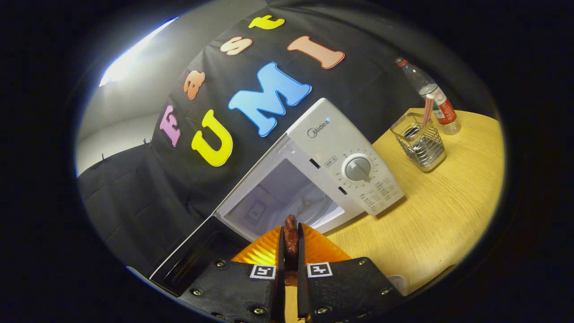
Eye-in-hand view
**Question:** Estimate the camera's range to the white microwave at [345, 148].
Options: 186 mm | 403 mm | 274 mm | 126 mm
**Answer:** 186 mm

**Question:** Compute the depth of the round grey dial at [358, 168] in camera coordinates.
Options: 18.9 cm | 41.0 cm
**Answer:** 18.9 cm

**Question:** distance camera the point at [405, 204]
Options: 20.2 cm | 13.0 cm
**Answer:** 20.2 cm

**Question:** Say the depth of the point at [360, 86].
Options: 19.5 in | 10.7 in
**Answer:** 19.5 in

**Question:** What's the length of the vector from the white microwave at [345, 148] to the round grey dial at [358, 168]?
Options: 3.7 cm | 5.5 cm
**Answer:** 3.7 cm

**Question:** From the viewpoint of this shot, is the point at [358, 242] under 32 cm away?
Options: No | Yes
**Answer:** Yes

